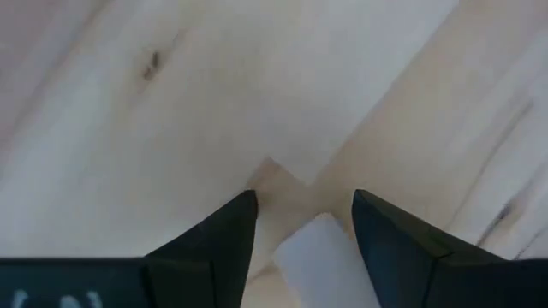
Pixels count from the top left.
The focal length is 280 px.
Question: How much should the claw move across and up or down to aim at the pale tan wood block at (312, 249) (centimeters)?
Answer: The end effector points straight at the pale tan wood block at (312, 249) after shifting 0.4 cm right and 1.9 cm down.

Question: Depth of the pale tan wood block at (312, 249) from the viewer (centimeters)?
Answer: From the lens, the pale tan wood block at (312, 249) is about 11.1 cm away.

